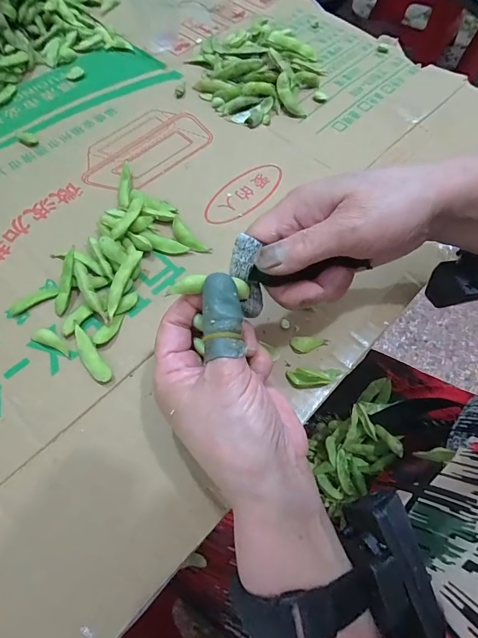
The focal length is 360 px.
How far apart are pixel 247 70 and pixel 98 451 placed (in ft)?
1.33

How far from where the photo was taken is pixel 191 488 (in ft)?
0.77

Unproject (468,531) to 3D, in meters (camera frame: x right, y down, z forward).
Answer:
(0.154, 0.143, 0.242)

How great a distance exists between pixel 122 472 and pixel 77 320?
0.12 metres

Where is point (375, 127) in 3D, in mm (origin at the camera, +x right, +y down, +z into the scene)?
(148, -207, 391)

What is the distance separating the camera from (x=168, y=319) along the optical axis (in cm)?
22.0

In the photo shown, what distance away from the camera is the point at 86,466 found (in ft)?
0.80

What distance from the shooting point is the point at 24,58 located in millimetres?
424

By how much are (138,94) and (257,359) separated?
36.1 centimetres

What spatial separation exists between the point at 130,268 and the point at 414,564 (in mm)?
268

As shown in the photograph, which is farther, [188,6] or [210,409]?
[188,6]

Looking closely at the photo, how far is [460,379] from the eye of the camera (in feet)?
3.29

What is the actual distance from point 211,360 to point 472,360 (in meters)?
1.05

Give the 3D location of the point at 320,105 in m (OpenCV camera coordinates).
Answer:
(0.090, -0.236, 0.398)

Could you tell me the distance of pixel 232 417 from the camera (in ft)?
0.59

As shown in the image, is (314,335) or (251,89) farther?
(251,89)

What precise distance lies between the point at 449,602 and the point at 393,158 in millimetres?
373

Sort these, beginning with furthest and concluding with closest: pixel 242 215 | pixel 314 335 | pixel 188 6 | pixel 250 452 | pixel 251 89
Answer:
pixel 188 6 → pixel 251 89 → pixel 242 215 → pixel 314 335 → pixel 250 452

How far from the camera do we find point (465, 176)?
0.21 m

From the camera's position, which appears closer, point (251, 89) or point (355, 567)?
point (355, 567)

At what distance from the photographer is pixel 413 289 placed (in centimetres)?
30.8

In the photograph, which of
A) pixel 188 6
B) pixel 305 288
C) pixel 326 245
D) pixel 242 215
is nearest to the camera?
pixel 326 245

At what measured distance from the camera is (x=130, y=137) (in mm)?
387
